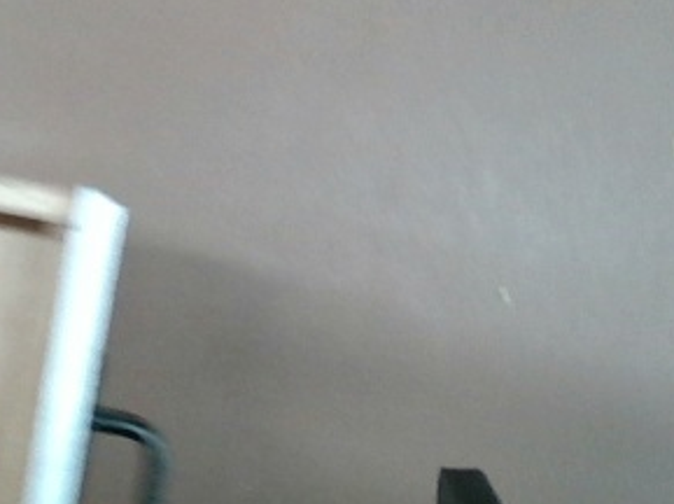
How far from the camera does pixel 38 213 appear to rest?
0.29 metres

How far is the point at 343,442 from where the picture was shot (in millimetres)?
507

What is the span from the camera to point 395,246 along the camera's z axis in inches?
20.23

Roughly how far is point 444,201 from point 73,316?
277mm

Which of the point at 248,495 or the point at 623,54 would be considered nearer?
the point at 248,495

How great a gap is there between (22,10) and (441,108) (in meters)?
0.24

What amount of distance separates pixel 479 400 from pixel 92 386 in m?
0.21

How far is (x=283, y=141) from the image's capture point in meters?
0.50

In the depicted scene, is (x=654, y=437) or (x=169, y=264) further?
(x=654, y=437)

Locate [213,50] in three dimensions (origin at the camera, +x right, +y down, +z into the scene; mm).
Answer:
(-68, -111, 485)

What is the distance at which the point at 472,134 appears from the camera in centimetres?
52.5

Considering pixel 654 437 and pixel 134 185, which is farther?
pixel 654 437

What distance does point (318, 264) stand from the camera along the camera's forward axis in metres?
0.50

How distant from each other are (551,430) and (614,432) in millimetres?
39

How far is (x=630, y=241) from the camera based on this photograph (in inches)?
21.71

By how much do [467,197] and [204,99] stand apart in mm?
159

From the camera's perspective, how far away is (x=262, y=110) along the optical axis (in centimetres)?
49.3

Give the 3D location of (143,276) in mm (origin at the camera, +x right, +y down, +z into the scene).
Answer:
(-104, 13, 477)

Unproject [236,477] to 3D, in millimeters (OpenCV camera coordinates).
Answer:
(-55, 120, 492)

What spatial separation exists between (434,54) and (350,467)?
0.771ft

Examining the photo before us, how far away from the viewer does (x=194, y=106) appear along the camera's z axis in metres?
0.48
